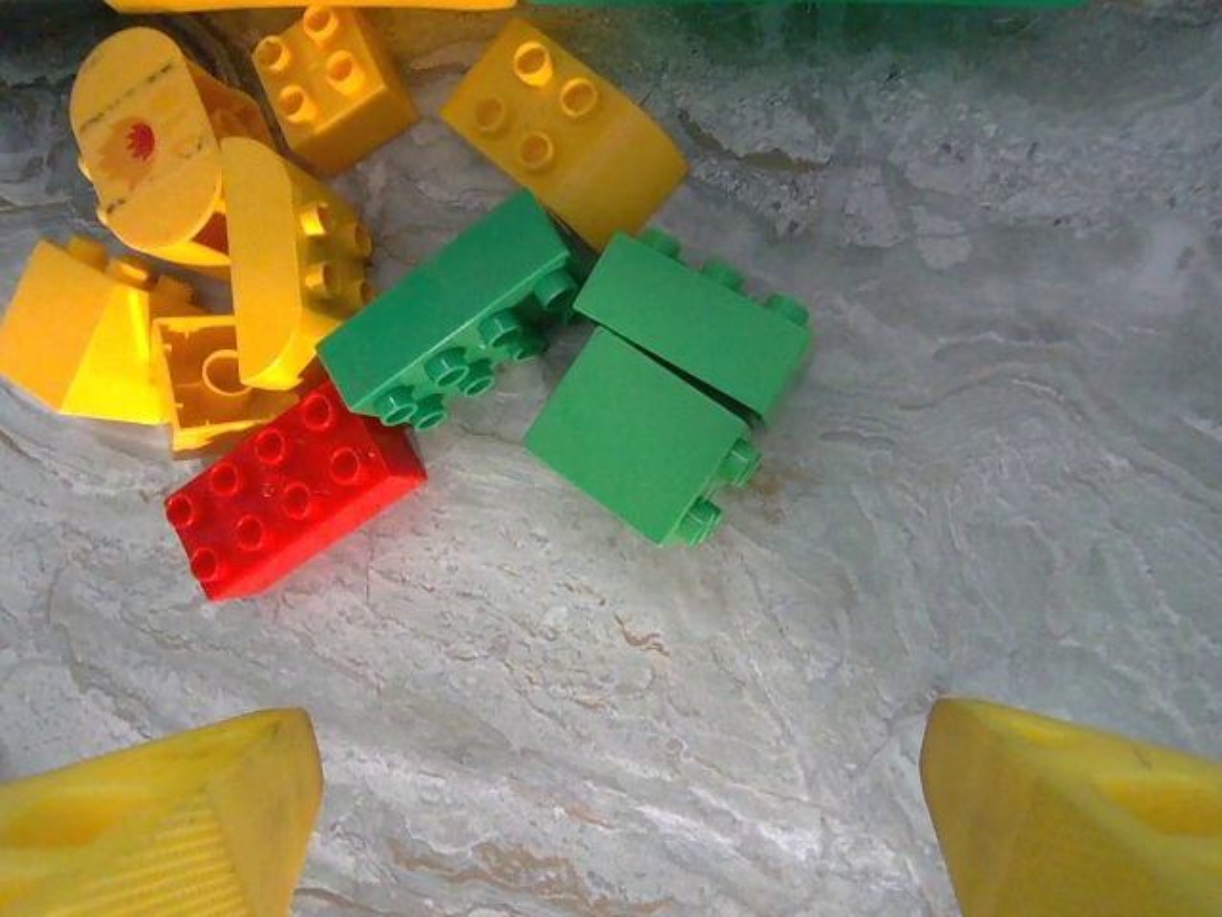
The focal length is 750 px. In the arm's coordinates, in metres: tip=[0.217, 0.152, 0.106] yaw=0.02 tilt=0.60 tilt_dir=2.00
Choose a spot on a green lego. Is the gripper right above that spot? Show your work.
Green lego: at (634, 434)
Going straight down, the gripper lands at: (719, 642)
Offset right in the picture ≈ -0.012 m
Offset up in the picture ≈ 0.047 m
Picture right, in the arm's axes = (cos(yaw), sin(yaw)) = (cos(0.02), sin(0.02)) = (1.000, 0.020)
Picture up, in the arm's axes = (-sin(yaw), cos(yaw)) = (-0.020, 1.000)
Move = offset right * picture right + offset up * picture up = -0.012 * (1.000, 0.020) + 0.047 * (-0.020, 1.000) = (-0.013, 0.047) m
Target = tip + move = (0.217, 0.152) + (-0.013, 0.047) = (0.204, 0.199) m
Distance to move = sqrt((-0.013)^2 + 0.047^2) = 0.049 m
Lined up (within 0.02 m)? 0.049 >= 0.02, so no
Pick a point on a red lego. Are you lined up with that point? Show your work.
Red lego: at (308, 478)
Going straight down, the gripper lands at: (719, 642)
Offset right in the picture ≈ -0.100 m
Offset up in the picture ≈ 0.042 m
Picture right, in the arm's axes = (cos(yaw), sin(yaw)) = (cos(0.02), sin(0.02)) = (1.000, 0.020)
Picture up, in the arm's axes = (-sin(yaw), cos(yaw)) = (-0.020, 1.000)
Move = offset right * picture right + offset up * picture up = -0.100 * (1.000, 0.020) + 0.042 * (-0.020, 1.000) = (-0.101, 0.040) m
Target = tip + move = (0.217, 0.152) + (-0.101, 0.040) = (0.116, 0.192) m
Distance to move = sqrt((-0.101)^2 + 0.040^2) = 0.109 m
Lined up (within 0.02 m)? 0.109 >= 0.02, so no
